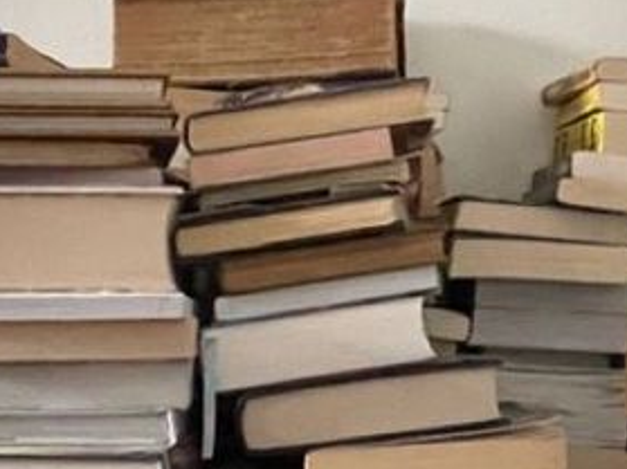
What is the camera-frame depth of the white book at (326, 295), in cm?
105.3
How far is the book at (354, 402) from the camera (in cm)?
103.3
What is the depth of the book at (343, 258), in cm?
106.1
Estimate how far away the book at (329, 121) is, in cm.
107.3
